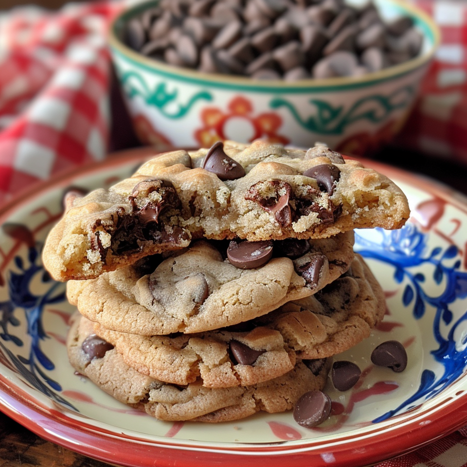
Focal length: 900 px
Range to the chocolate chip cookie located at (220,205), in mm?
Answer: Roughly 212 mm from the viewpoint.
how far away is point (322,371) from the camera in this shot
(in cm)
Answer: The camera is 22.9 cm from point (322,371).
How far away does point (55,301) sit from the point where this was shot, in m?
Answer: The camera is 0.264 m from point (55,301).
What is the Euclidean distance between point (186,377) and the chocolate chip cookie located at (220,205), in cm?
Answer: 4.1 cm
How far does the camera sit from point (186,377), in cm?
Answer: Somewhere near 21.2 cm.
